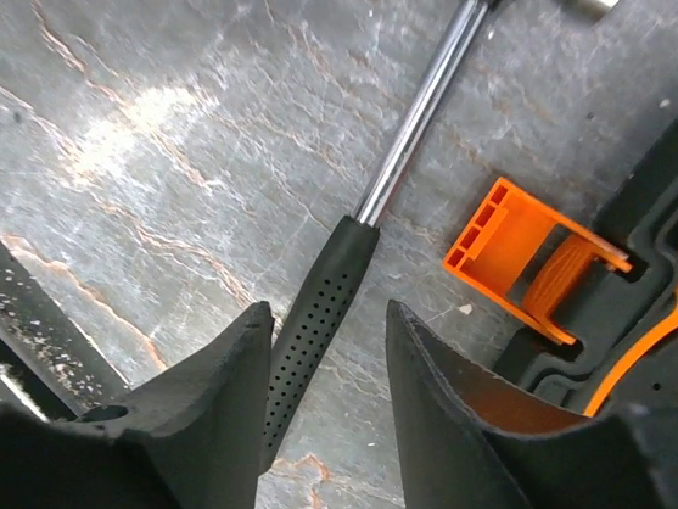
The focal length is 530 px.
Depth of the surface at (x=348, y=121) from the viewer in centimeters? Return JSON.
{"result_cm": 17.8}
How far is it from the surface at (x=575, y=177) over to the surface at (x=28, y=70) in centimeters? Return JSON.
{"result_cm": 19.0}
Okay, the surface at (x=191, y=391) versus the surface at (x=657, y=382): which one's closer to the camera? Return JSON.
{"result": "surface at (x=191, y=391)"}
How far is the surface at (x=657, y=382) away from the surface at (x=228, y=214) in centimeters? Return JSON.
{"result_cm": 15.9}
